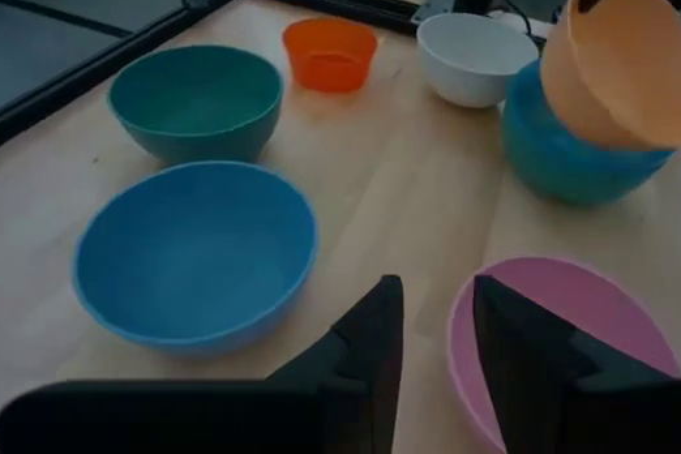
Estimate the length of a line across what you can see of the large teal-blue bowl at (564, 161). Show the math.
Real size ≈ 15.2 cm
Opposite edges: (504, 102), (631, 189)
Apparent size = √((631 − 504)² + (189 − 102)²) = 154 px
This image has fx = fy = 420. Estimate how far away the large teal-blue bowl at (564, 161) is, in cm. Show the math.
Depth = focal length × real size / apparent size = 420 × 15.2 / 154 = 41.5 cm
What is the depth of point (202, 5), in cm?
62.0
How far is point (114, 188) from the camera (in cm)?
39.7
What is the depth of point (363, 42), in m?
0.562
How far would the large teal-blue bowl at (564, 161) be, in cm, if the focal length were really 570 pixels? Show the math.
Depth = focal length × real size / apparent size = 570 × 15.2 / 154 = 56.3 cm
